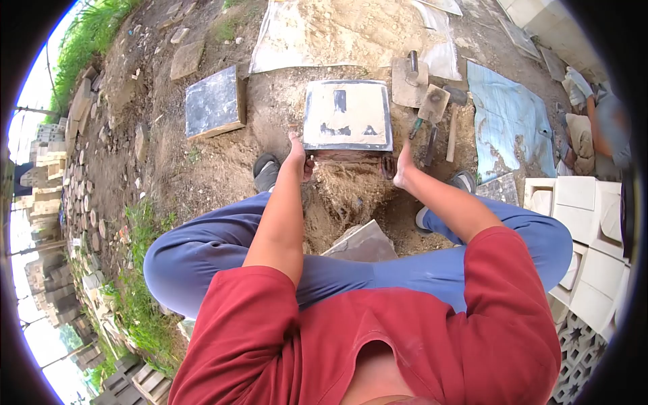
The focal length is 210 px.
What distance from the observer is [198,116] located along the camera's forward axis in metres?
0.637

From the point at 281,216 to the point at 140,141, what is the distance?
142.6 cm

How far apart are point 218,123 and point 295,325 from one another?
69.6 centimetres

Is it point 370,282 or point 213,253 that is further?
point 370,282

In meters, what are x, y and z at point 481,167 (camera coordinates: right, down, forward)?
(0.617, -0.160, 0.604)

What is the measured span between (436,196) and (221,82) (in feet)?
2.617

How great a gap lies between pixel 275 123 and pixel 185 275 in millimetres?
634

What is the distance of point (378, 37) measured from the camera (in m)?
0.599

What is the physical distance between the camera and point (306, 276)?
370 mm

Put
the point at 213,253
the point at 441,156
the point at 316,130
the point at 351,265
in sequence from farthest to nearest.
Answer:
the point at 441,156 → the point at 316,130 → the point at 351,265 → the point at 213,253

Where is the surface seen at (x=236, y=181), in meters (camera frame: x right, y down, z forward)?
(-0.328, -0.109, 0.773)

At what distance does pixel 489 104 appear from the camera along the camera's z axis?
566 millimetres

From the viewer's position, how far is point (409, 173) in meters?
0.487

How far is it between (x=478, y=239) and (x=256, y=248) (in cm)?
31.6

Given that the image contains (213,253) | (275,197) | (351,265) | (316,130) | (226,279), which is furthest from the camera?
(316,130)

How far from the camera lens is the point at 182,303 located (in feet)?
0.790

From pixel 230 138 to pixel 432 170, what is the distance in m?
0.774

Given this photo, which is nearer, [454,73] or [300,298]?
[300,298]

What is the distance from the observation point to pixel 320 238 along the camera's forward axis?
737mm

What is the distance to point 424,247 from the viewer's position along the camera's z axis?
2.237ft

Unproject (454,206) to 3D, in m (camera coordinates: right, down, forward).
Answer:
(0.252, -0.007, 0.332)

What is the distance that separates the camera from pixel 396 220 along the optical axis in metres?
0.695

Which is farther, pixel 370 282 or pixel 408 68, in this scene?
pixel 408 68
